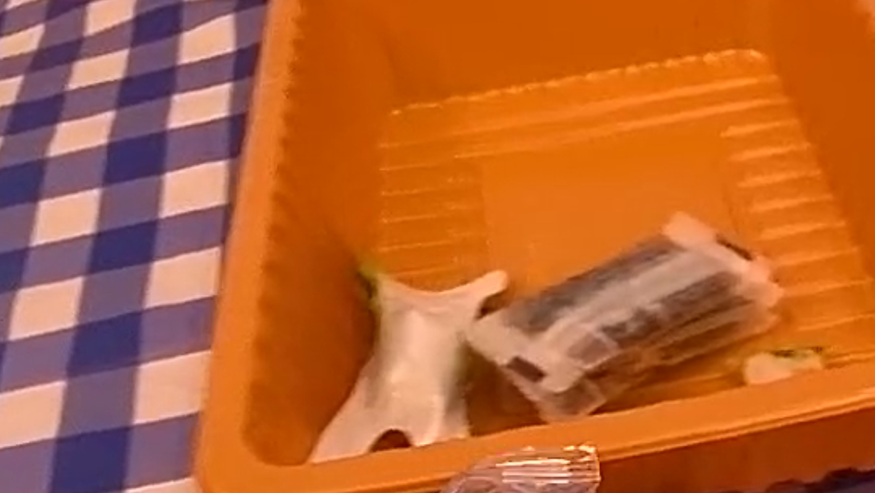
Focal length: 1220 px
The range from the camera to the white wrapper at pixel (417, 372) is 33.4 cm.
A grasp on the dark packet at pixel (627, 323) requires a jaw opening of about 3.7 cm.
